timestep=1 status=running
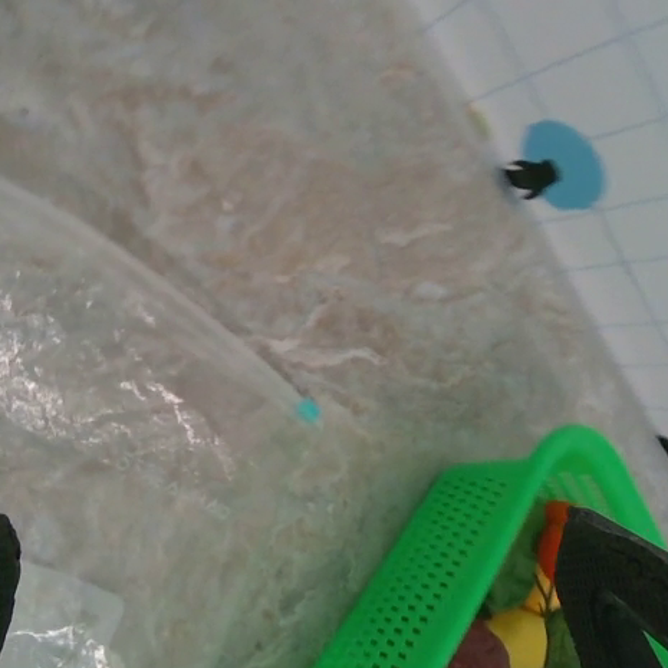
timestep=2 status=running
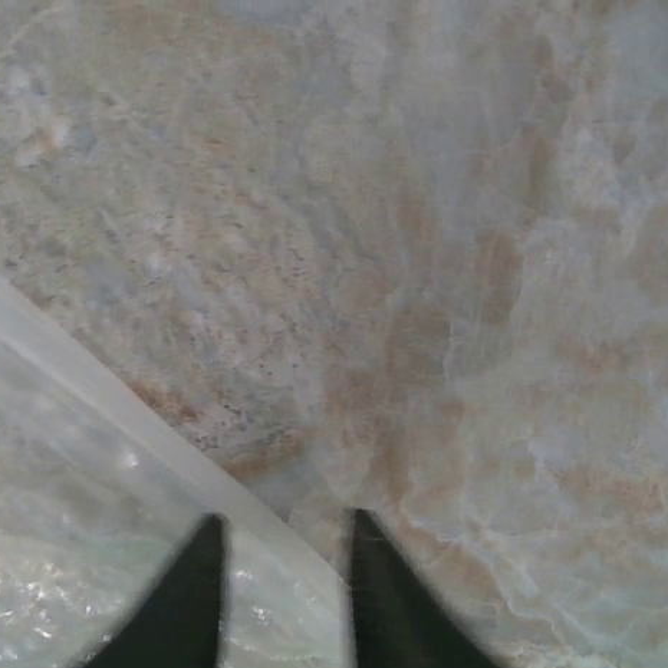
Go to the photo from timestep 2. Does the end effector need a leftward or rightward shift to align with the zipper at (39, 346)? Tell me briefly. For the zipper at (39, 346), it's left.
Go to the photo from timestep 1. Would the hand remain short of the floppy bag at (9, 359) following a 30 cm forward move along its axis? no
